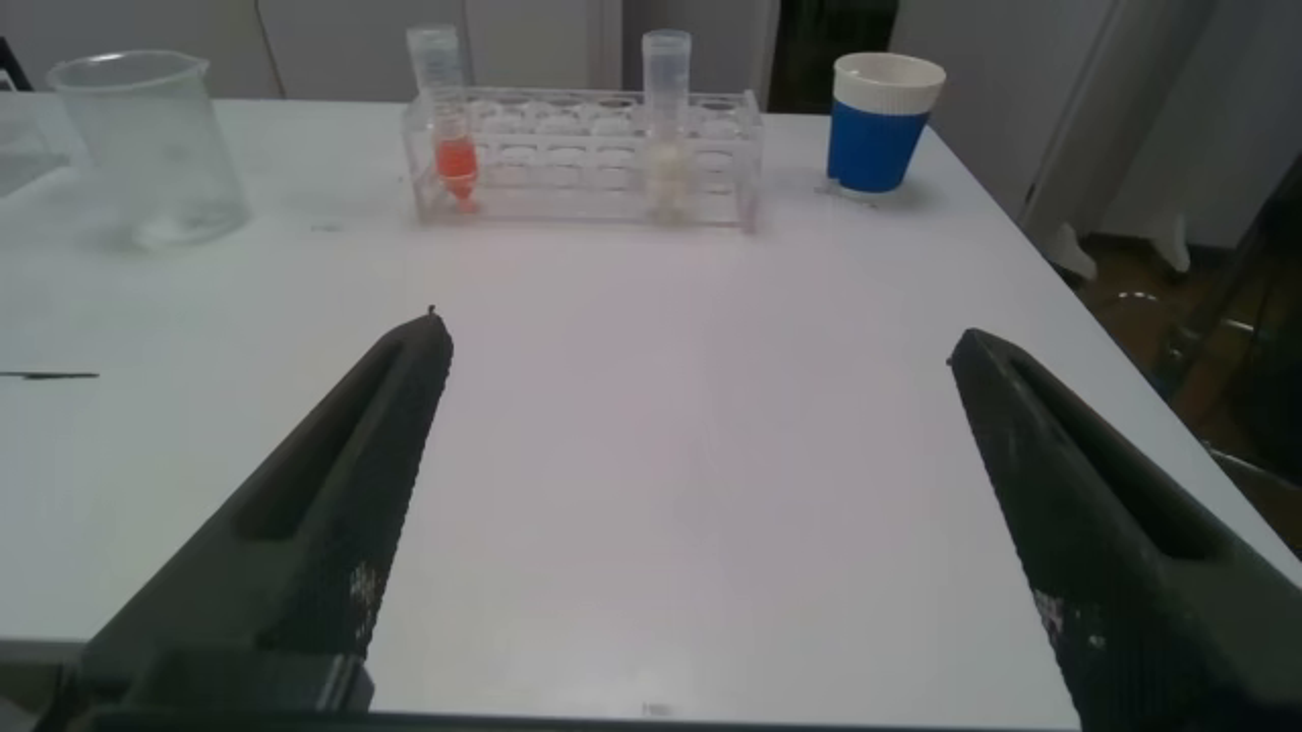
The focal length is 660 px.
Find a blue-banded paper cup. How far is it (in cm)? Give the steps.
Location: (888, 84)
Edge pixels: (881, 191), (891, 53)
Size in the image = √((891 - 881)² + (191 - 53)²) = 138 px
True size ≈ 10.3 cm
Depth = focal length · true size / size in the image = 660 · 10.3 / 138 = 49.3 cm
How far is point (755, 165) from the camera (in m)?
0.446
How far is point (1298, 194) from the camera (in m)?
0.839
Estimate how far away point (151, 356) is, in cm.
34.8
